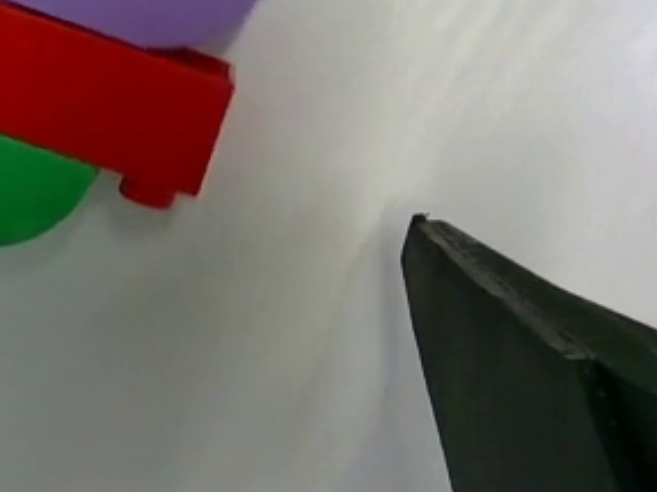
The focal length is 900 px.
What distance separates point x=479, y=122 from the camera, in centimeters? 17
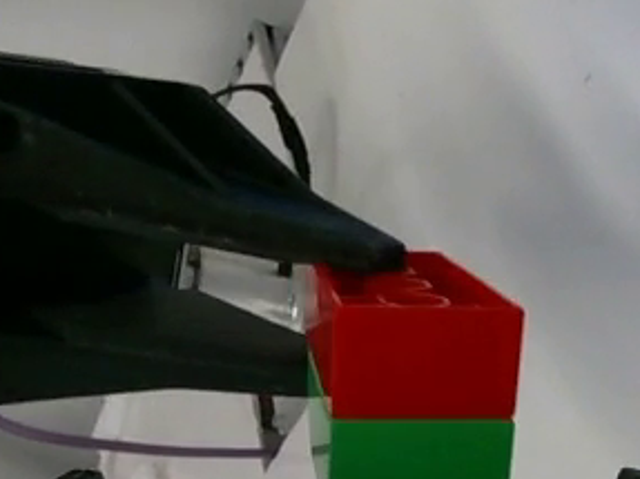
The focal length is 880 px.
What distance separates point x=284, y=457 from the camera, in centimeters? 62
